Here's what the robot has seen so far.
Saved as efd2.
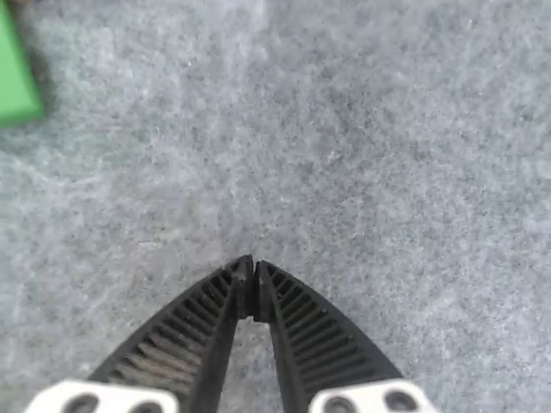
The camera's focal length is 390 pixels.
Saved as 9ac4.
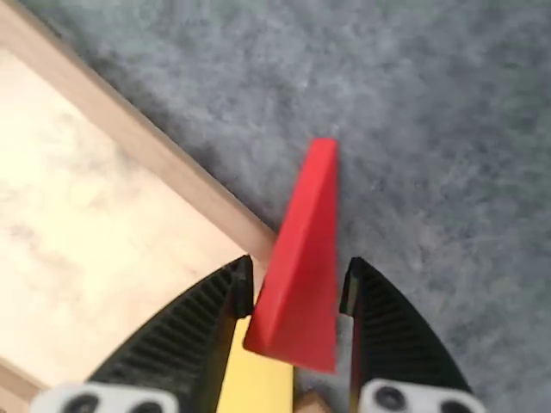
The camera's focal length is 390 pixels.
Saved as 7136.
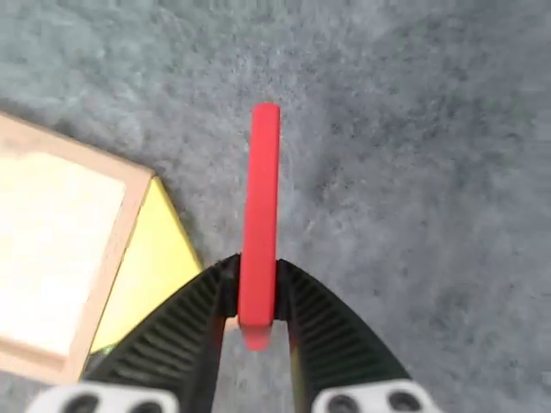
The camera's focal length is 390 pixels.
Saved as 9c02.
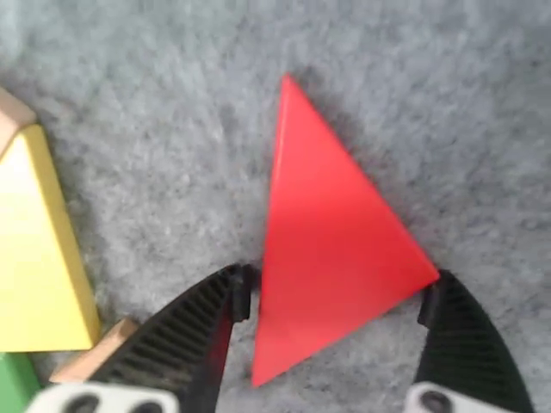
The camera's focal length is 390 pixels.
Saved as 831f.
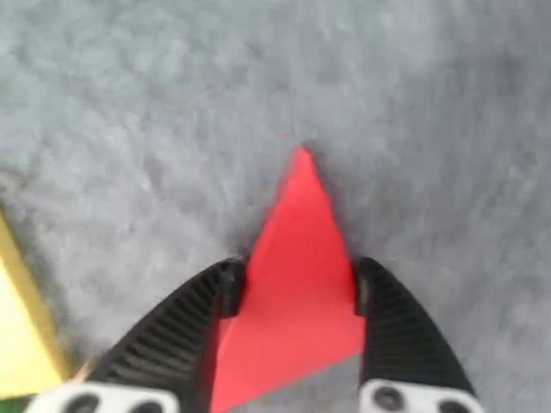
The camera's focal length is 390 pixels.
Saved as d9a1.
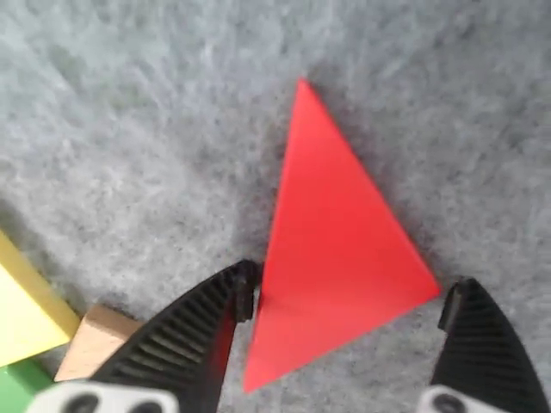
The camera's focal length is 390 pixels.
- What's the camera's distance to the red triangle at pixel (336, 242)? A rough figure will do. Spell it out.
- Ten centimetres.
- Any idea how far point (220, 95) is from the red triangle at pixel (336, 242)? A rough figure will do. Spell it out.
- Five centimetres.
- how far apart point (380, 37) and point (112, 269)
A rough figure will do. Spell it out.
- Ten centimetres.
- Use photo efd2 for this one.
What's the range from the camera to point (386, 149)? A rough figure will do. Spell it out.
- Fifteen centimetres.
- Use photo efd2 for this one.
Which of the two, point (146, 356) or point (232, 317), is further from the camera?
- Point (232, 317).
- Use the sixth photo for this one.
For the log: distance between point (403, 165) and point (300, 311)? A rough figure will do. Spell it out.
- Five centimetres.
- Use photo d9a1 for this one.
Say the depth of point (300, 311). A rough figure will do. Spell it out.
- Eleven centimetres.
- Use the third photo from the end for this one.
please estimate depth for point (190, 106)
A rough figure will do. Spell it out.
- Ten centimetres.
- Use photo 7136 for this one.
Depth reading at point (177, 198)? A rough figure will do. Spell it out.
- Nineteen centimetres.
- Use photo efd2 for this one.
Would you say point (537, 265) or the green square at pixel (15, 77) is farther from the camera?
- Point (537, 265).
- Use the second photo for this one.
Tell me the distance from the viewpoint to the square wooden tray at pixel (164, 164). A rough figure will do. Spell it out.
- Twelve centimetres.
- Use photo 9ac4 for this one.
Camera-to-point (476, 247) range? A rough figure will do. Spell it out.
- Fourteen centimetres.
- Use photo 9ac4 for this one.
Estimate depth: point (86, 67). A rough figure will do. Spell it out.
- Twelve centimetres.
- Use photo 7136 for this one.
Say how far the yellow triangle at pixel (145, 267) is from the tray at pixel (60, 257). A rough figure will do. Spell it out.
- Four centimetres.
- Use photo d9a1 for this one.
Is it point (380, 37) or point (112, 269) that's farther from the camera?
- Point (112, 269).
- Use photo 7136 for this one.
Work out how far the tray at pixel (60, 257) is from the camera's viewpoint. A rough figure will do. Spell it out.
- Nineteen centimetres.
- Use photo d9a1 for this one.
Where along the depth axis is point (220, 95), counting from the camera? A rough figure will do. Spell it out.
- Nine centimetres.
